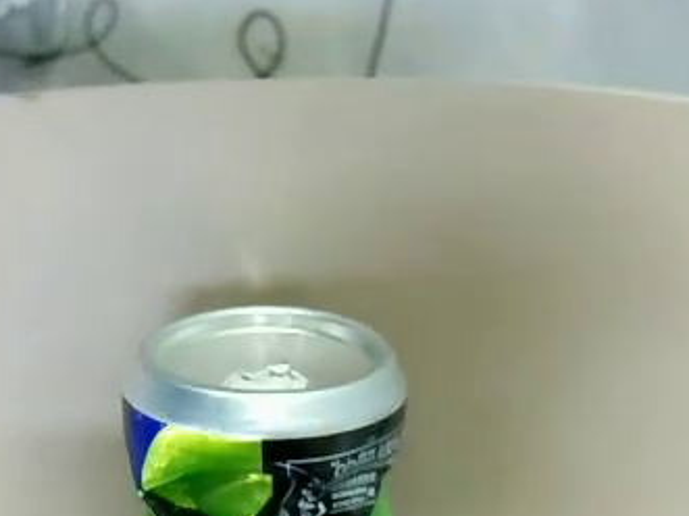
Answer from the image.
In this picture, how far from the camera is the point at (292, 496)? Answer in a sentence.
The point at (292, 496) has a depth from the camera of 11.1 cm.
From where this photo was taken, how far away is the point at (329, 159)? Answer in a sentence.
The point at (329, 159) sits 15.4 cm from the camera.
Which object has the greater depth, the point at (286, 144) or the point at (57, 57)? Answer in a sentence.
Of the point at (286, 144) and the point at (57, 57), the more remote from the camera is the point at (57, 57).
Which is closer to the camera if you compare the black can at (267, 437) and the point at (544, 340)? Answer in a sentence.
From the camera's viewpoint, the closer of the black can at (267, 437) and the point at (544, 340) is the black can at (267, 437).
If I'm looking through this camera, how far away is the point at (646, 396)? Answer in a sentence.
The camera is separated from the point at (646, 396) by 17.5 cm.
